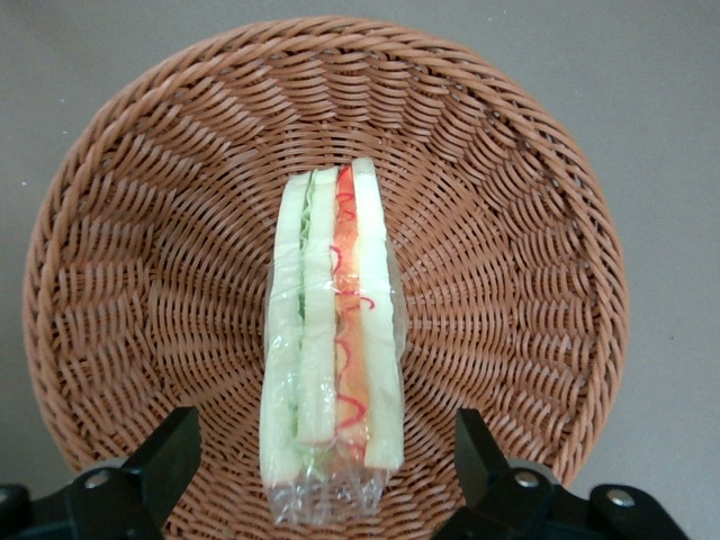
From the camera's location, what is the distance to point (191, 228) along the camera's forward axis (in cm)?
24.7

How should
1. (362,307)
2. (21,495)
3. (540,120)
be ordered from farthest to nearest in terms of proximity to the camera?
1. (540,120)
2. (362,307)
3. (21,495)

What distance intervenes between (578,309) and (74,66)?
1.000 ft

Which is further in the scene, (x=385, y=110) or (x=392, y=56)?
(x=385, y=110)

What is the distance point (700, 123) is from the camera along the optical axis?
0.260 m

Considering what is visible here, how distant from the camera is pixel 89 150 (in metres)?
0.197

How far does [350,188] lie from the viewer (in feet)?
0.682

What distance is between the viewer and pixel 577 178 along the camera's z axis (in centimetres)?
20.4

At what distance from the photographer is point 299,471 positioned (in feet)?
0.454

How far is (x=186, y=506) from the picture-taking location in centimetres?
23.9

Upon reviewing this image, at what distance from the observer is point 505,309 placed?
25.4 centimetres

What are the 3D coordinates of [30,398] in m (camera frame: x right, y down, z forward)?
(-0.206, 0.076, 0.270)

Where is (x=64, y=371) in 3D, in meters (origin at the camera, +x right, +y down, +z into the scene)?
(-0.149, 0.048, 0.216)

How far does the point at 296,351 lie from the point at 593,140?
219 mm

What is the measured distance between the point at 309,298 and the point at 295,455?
0.193 feet

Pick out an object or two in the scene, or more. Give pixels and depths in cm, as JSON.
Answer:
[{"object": "basket", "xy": [518, 282], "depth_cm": 25.1}, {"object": "sandwich", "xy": [333, 338], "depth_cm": 16.2}]

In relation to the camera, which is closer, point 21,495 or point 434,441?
point 21,495

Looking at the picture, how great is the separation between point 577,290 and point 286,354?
0.492 feet
